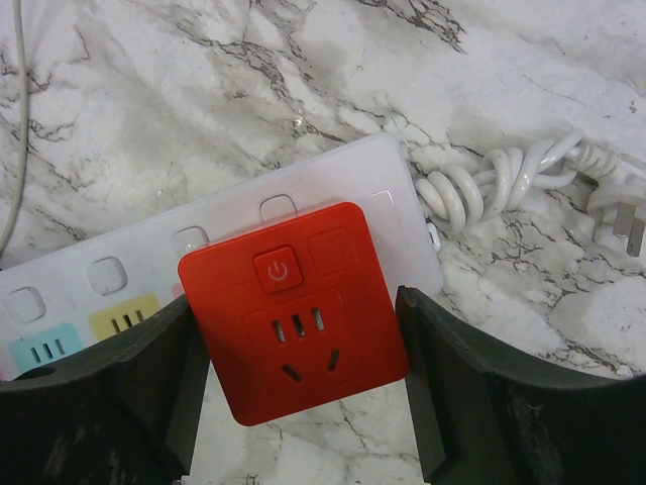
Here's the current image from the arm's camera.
Seen from the camera, the point at (226, 130) lies at a depth of 20.7 centimetres.
Taking depth into account, the point at (243, 409) and the point at (226, 130) are 14.2 centimetres apart.
Along the camera's viewing axis, the point at (215, 181) is 21.0 centimetres out.
Between the point at (243, 409) and the point at (588, 235), the one closer to the camera is the point at (243, 409).
The distance between the lens and the point at (434, 190) is 18.7 centimetres.
The direct distance between the point at (434, 190) and the point at (235, 122) works out to 10.8 centimetres.
